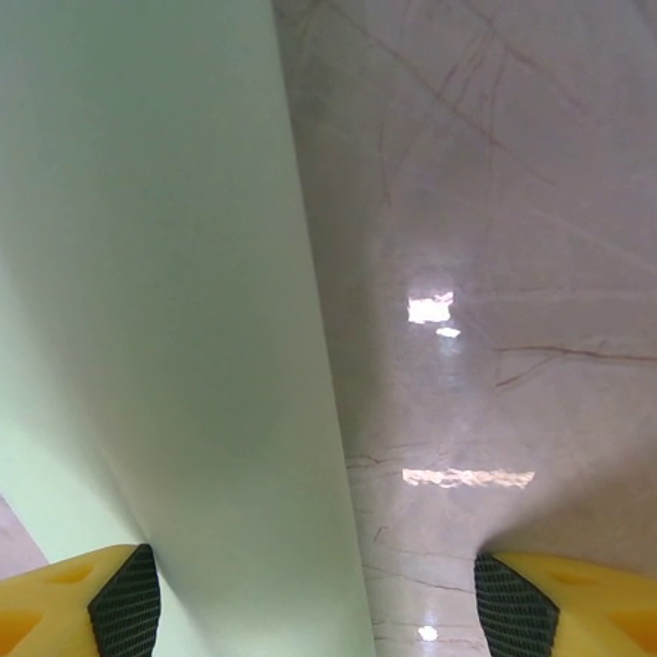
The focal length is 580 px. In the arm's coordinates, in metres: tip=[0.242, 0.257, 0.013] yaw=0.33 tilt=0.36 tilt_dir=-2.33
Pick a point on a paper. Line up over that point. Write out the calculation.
Paper: at (113, 294)
Where the gripper would land: (331, 549)
Offset right in the image ≈ -0.032 m
Offset up in the image ≈ 0.044 m
Image right, in the arm's axes = (cos(yaw), sin(yaw)) = (cos(0.33), sin(0.33)) = (0.946, 0.324)
Image up, in the arm's axes = (-sin(yaw), cos(yaw)) = (-0.324, 0.946)
Move = offset right · image right + offset up · image up = -0.032 · (0.946, 0.324) + 0.044 · (-0.324, 0.946) = (-0.045, 0.031) m
Goal = tip + move = (0.242, 0.257) + (-0.045, 0.031) = (0.197, 0.288) m
Length of the move = √((-0.045)² + 0.031²) = 0.055 m
Lined up before the move (within 0.02 m)? 0.055 ≥ 0.02, so no
